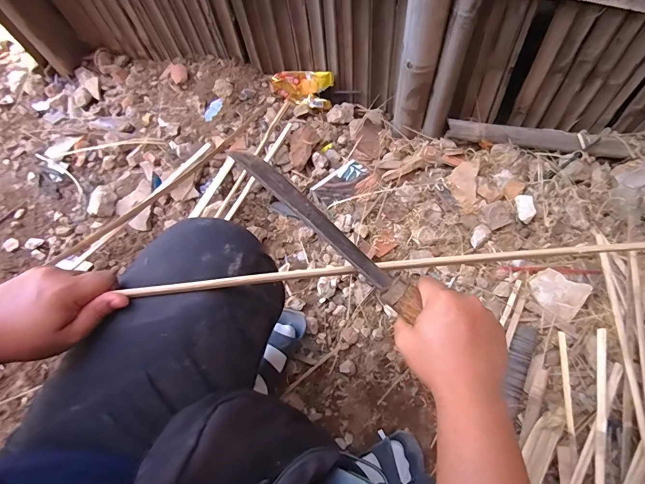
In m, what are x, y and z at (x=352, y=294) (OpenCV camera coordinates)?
(0.070, 0.114, 0.785)

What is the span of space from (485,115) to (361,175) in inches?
12.67

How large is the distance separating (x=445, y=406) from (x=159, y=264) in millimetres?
319

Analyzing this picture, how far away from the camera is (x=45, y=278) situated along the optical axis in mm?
371

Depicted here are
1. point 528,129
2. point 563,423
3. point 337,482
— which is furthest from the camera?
point 528,129

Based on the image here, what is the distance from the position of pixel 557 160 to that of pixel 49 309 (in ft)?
3.12

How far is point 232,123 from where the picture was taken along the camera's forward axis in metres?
0.93

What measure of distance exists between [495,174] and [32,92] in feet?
4.16

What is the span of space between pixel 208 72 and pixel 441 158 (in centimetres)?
62.1

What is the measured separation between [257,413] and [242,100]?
784mm

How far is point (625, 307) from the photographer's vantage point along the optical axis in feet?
2.22

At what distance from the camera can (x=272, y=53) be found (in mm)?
905

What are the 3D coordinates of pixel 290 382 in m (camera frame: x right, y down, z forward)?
(-0.061, 0.284, 0.738)

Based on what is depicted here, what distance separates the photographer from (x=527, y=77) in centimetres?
73.7

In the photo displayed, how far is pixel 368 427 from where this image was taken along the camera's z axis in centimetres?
70.2

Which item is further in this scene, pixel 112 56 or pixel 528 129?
pixel 112 56

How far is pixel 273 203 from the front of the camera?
901 millimetres

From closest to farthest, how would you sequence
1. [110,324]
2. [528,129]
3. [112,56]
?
[110,324] → [528,129] → [112,56]

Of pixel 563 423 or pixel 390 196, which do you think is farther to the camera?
pixel 390 196

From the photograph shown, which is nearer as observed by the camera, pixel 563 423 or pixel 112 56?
pixel 563 423

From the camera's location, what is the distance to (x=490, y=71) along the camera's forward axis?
74.0cm

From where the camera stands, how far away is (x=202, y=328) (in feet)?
1.29

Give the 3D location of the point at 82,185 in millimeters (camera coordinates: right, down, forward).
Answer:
(-597, -141, 961)
